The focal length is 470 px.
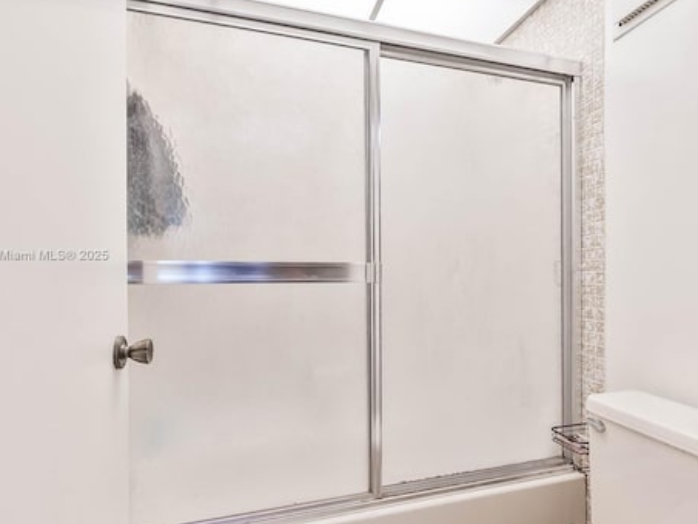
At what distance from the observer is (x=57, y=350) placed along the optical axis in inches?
23.2

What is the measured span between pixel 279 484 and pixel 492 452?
2.22 feet

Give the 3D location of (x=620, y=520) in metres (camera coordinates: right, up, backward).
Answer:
(0.65, -0.62, -1.05)

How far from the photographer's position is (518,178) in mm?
1510

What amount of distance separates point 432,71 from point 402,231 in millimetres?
511

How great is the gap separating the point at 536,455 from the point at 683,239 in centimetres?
86

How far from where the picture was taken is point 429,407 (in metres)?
1.45

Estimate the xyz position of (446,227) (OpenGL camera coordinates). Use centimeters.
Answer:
(31, 11, -145)

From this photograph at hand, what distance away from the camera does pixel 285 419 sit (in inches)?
52.9

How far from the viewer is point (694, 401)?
1056 millimetres

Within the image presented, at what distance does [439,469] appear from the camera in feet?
4.76

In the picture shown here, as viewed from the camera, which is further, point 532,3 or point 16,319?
point 532,3

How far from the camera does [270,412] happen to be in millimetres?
1332

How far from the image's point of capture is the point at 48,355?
566 millimetres

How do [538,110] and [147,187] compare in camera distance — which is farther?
[538,110]

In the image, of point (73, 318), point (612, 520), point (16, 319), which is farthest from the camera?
point (612, 520)

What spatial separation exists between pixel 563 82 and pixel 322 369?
1246mm

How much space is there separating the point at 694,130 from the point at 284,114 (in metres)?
1.06

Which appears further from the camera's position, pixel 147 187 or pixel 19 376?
pixel 147 187

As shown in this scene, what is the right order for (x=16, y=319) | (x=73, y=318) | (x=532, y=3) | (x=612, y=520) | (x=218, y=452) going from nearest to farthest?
1. (x=16, y=319)
2. (x=73, y=318)
3. (x=612, y=520)
4. (x=218, y=452)
5. (x=532, y=3)

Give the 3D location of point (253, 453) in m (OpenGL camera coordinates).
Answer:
(-0.25, -0.52, -1.32)

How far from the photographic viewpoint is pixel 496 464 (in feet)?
4.91

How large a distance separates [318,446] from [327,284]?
46 centimetres
